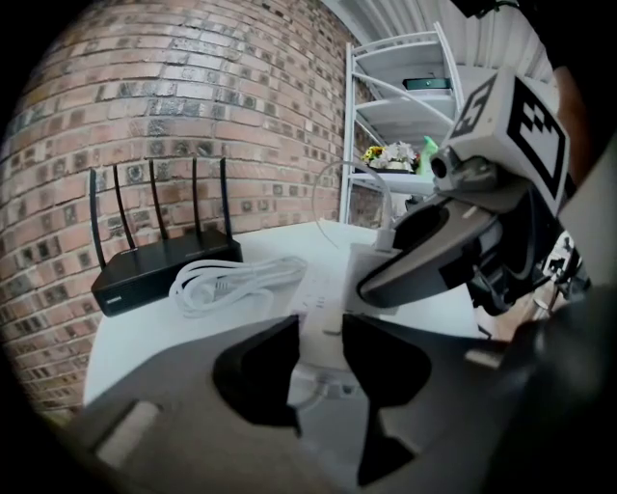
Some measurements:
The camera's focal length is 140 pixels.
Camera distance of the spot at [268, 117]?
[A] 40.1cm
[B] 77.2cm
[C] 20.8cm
[A]
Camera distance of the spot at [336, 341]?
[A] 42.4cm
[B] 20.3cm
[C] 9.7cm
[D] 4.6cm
[C]
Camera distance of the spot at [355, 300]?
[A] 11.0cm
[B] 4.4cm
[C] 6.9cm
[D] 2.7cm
[A]
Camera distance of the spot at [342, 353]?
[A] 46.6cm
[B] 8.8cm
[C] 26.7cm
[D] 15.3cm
[B]
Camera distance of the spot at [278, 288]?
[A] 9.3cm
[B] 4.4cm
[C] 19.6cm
[C]
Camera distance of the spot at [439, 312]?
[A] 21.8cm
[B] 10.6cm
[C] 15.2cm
[C]
